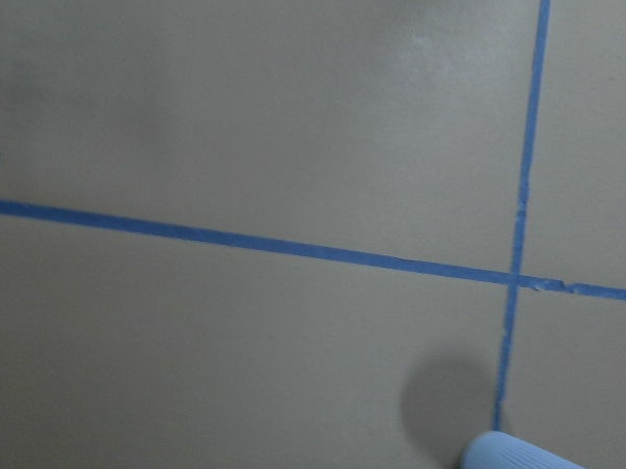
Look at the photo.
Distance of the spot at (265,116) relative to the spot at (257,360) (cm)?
Roughly 18.2 cm.
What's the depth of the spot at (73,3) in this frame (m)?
Estimated at 0.331 m.
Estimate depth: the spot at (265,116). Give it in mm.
It's roughly 360 mm from the lens.
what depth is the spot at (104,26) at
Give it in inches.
About 13.2 in.
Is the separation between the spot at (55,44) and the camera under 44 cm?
Yes
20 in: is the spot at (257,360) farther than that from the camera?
No
